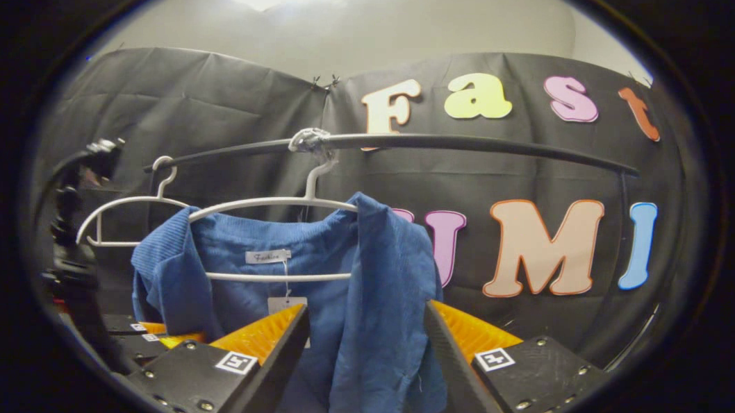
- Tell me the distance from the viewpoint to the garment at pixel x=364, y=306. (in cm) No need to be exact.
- Roughly 25 cm
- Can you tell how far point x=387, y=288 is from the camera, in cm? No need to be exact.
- Roughly 25 cm
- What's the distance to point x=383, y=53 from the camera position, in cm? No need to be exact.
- Roughly 91 cm
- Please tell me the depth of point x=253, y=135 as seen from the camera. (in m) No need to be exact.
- Roughly 0.73 m
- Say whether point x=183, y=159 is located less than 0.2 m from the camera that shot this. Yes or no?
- No
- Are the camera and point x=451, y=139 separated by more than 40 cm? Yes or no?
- No
